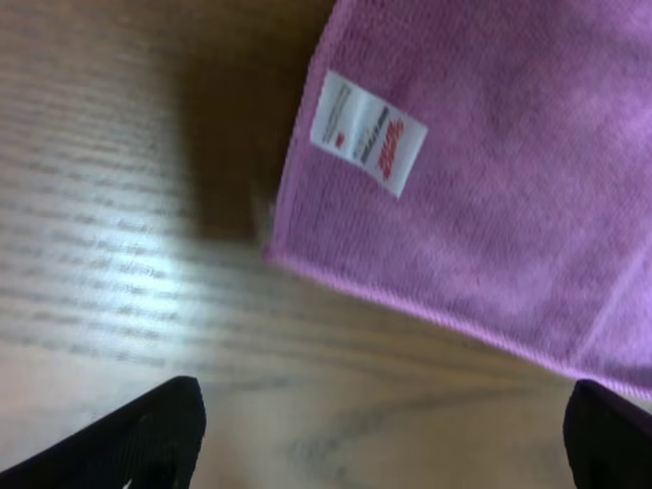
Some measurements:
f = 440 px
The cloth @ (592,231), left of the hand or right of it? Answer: right
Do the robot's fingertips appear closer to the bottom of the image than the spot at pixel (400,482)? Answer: No
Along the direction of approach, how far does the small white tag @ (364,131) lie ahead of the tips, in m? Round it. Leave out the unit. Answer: 0.06
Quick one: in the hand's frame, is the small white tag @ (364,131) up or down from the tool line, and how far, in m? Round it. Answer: up: 0.04
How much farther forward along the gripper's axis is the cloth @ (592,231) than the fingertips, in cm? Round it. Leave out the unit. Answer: 8
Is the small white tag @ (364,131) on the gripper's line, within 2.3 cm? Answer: No
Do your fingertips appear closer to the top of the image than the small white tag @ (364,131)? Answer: No
